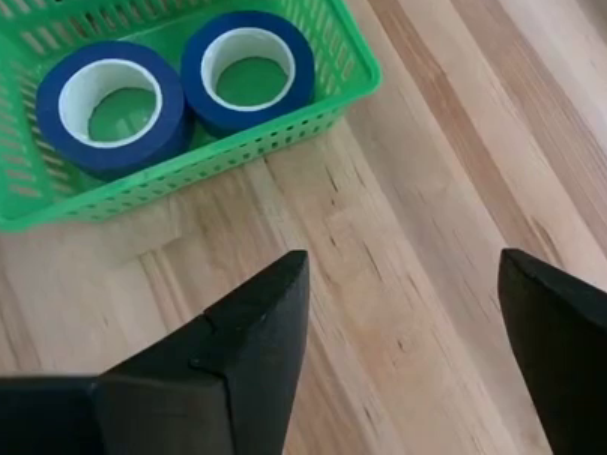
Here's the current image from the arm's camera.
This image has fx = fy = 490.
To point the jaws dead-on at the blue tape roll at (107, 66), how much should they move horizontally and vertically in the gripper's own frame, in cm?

left 12.7 centimetres, up 2.9 centimetres

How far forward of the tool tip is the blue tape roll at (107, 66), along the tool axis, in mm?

128 millimetres

